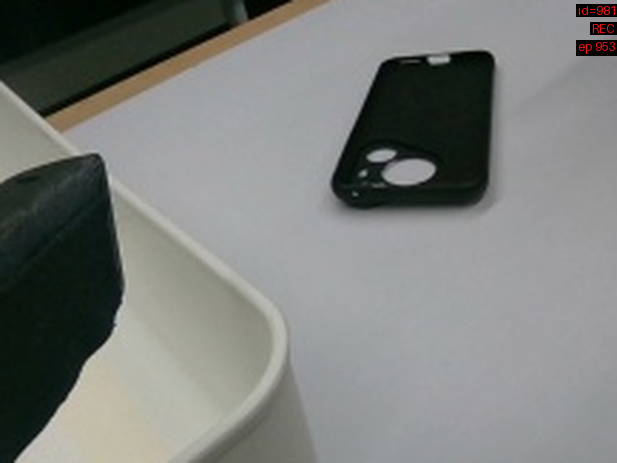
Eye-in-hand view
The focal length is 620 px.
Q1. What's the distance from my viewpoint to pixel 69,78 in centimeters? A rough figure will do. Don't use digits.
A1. one hundred seventy-seven centimetres

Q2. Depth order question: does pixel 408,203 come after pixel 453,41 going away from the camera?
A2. no

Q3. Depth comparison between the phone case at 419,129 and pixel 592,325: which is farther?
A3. the phone case at 419,129

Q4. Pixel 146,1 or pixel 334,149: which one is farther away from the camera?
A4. pixel 146,1

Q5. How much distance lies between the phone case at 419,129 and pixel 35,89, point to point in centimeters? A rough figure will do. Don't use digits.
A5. one hundred sixty-three centimetres

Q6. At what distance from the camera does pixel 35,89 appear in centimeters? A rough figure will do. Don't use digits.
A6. one hundred seventy-three centimetres

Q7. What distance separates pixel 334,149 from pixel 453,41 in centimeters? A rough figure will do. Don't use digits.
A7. sixteen centimetres

